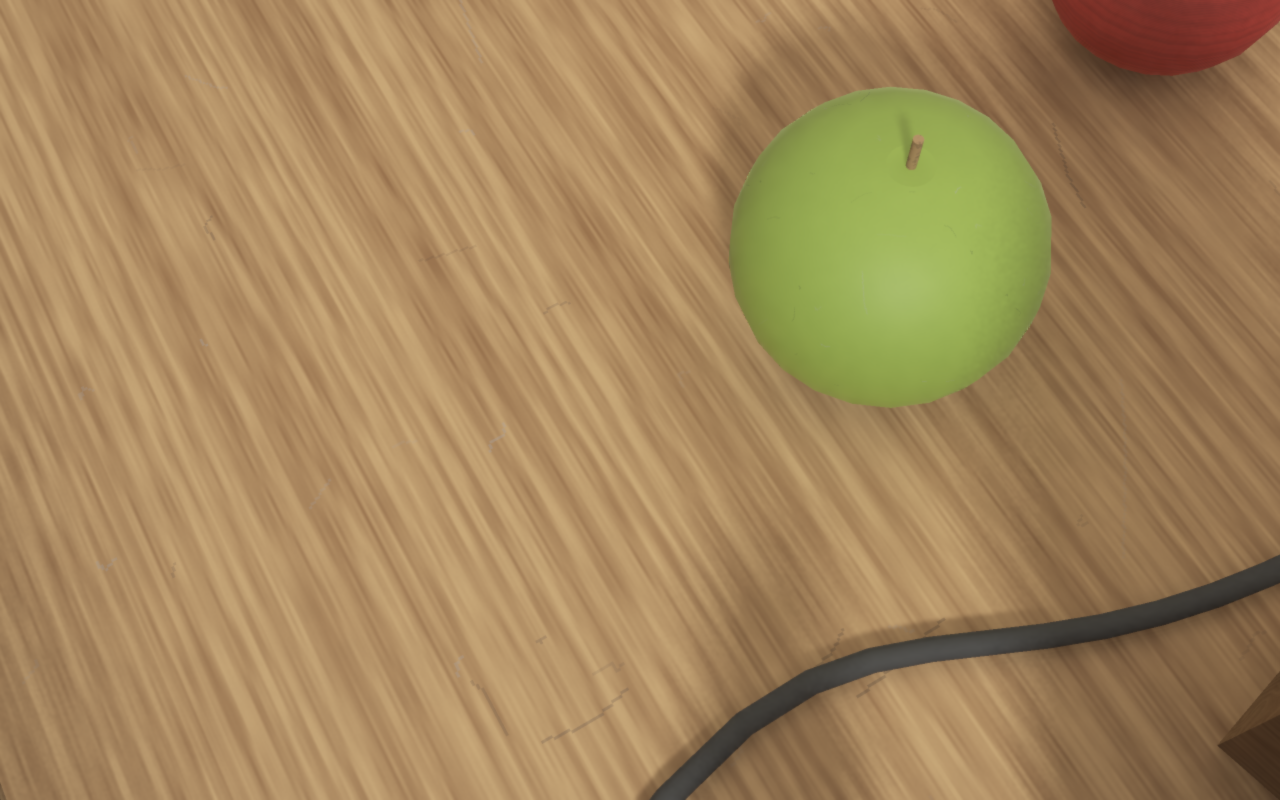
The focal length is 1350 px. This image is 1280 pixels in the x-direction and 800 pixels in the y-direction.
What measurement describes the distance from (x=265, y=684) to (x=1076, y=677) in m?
0.201

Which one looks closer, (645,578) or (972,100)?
(645,578)

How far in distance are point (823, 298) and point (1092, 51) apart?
0.476 feet

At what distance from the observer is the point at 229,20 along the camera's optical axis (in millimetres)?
424

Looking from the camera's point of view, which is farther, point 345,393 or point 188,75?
point 188,75

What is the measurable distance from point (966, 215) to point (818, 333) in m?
0.043

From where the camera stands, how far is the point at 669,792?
0.318 meters

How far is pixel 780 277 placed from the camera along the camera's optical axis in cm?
31.7

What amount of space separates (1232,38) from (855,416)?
0.147 meters

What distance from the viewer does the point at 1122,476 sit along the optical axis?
0.355 m

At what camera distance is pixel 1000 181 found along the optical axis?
12.28 inches

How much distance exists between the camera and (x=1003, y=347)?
324 millimetres

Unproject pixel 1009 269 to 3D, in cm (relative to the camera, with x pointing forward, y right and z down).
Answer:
(31.1, 8.5, -3.0)

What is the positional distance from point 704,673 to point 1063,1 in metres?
0.216

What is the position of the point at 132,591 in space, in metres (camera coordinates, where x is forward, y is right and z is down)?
(0.347, -0.131, 0.049)

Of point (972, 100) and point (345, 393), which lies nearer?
point (345, 393)

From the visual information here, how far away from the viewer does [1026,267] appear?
0.314 m

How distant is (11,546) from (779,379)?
0.208 m

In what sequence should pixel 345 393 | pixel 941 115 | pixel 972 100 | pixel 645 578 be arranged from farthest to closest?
pixel 972 100 → pixel 345 393 → pixel 645 578 → pixel 941 115

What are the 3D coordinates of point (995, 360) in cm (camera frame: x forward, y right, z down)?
(32.8, 8.6, -1.0)

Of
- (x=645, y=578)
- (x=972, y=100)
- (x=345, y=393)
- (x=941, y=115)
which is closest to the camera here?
(x=941, y=115)

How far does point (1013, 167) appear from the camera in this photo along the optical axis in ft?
1.037

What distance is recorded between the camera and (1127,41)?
14.80 inches
